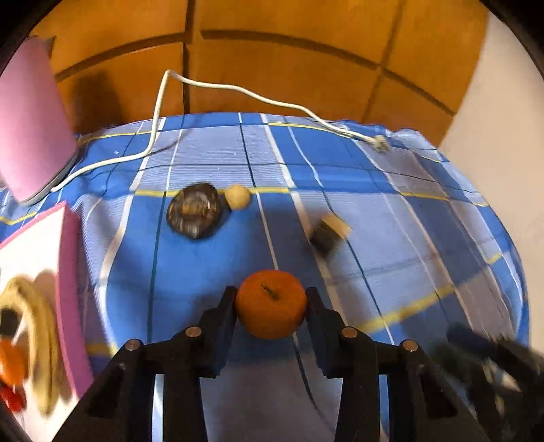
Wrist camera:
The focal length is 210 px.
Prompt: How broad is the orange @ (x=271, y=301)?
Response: 35 mm

